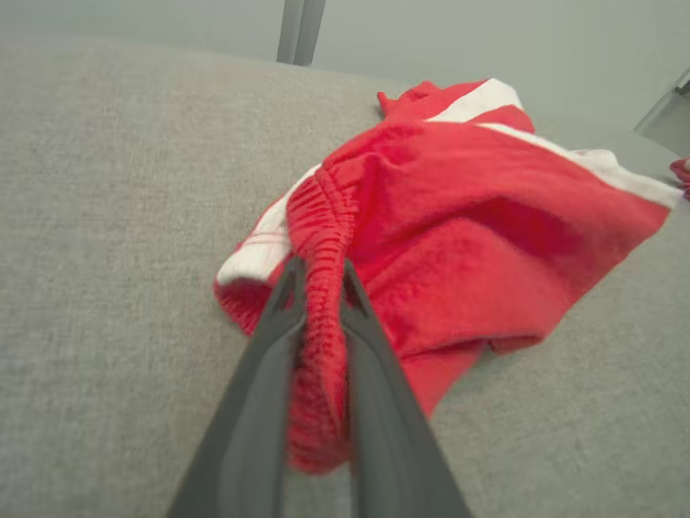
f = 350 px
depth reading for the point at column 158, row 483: 9.3 cm
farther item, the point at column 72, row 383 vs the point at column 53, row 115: the point at column 53, row 115
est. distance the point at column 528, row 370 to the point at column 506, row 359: 1.0 cm
